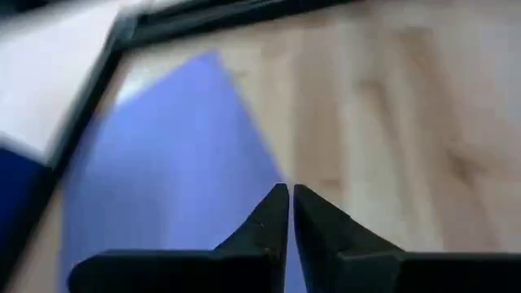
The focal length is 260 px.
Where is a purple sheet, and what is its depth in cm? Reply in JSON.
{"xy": [174, 174], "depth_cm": 25.2}
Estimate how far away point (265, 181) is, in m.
0.226
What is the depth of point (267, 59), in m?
0.301
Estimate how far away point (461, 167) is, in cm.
19.2
